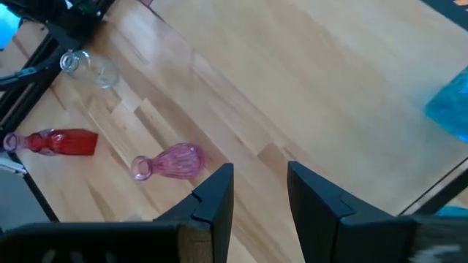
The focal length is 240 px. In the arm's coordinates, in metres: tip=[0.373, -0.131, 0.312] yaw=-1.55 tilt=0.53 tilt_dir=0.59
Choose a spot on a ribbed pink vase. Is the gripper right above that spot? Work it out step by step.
Ribbed pink vase: pixel (178, 164)
Going straight down, the gripper lands at: (293, 158)
Offset right in the picture ≈ -0.189 m
Offset up in the picture ≈ -0.012 m
Picture right, in the arm's axes = (cos(yaw), sin(yaw)) = (cos(-1.55), sin(-1.55)) = (0.021, -1.000)
Picture up, in the arm's axes = (-sin(yaw), cos(yaw)) = (1.000, 0.021)
Move = offset right × picture right + offset up × picture up = -0.189 × (0.021, -1.000) + (-0.012) × (1.000, 0.021) = (-0.016, 0.189) m
Target = tip + move = (0.373, -0.131) + (-0.016, 0.189) = (0.357, 0.058) m
Length of the move = √((-0.016)² + 0.189²) = 0.190 m
Lined up (within 0.02 m)? 0.190 ≥ 0.02, so no
